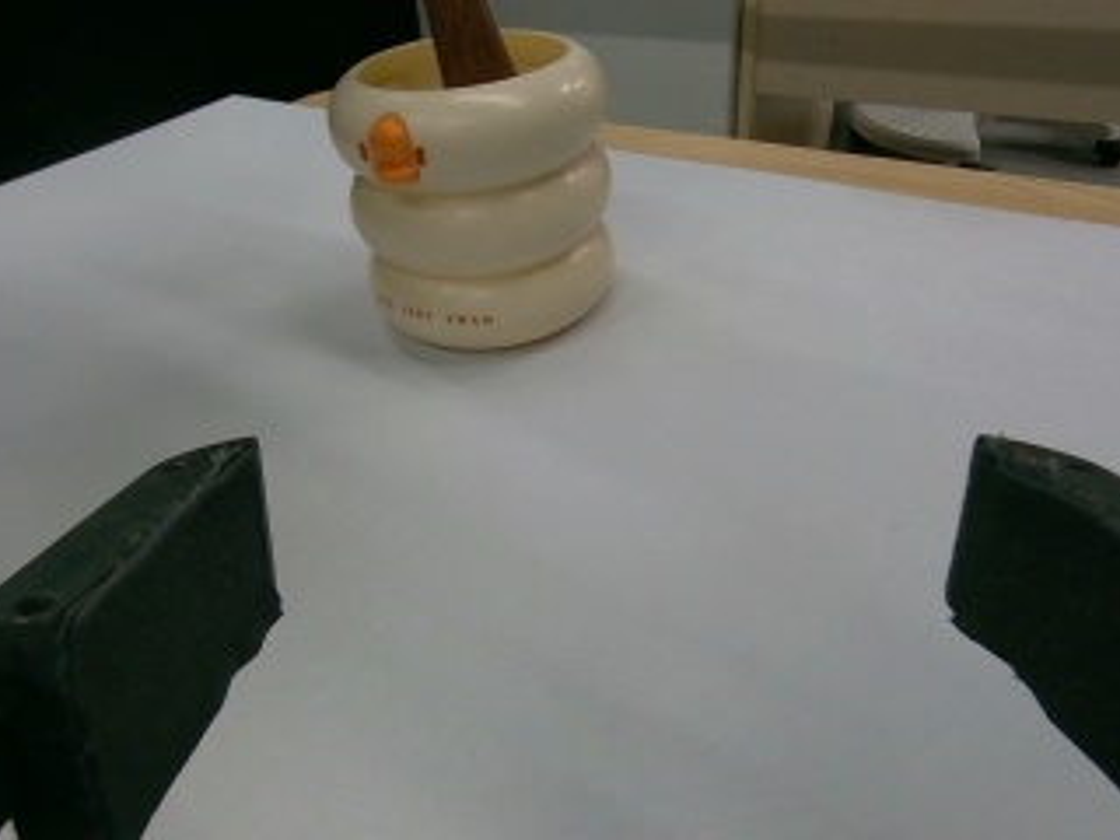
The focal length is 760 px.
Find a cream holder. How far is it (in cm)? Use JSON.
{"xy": [481, 183], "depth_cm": 25.8}
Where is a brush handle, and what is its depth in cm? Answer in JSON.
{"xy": [477, 57], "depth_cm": 27.4}
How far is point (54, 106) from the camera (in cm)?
92.2
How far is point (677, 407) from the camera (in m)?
0.268
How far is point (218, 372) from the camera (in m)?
0.312
